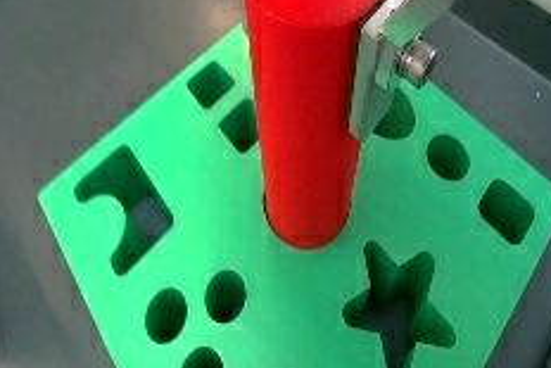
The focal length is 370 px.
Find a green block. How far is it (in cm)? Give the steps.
Location: (200, 278)
Endpoints: (83, 154), (486, 362)
Size in the image = √((486 - 83)² + (362 - 154)²) = 454 px
Physical size ≈ 25.0 cm
Depth = focal length · physical size / size in the image = 370 · 25.0 / 454 = 20.4 cm
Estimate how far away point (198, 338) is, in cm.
18.8
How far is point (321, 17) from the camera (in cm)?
11.0
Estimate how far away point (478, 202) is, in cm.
21.8
